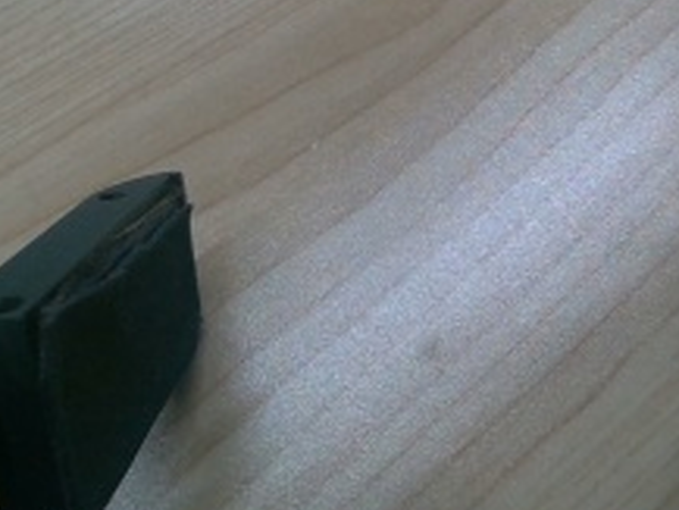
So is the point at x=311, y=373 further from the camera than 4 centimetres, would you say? yep
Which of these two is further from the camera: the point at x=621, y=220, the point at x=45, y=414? the point at x=621, y=220
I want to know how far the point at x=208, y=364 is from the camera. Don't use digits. ten centimetres
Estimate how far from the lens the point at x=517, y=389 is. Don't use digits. ten centimetres
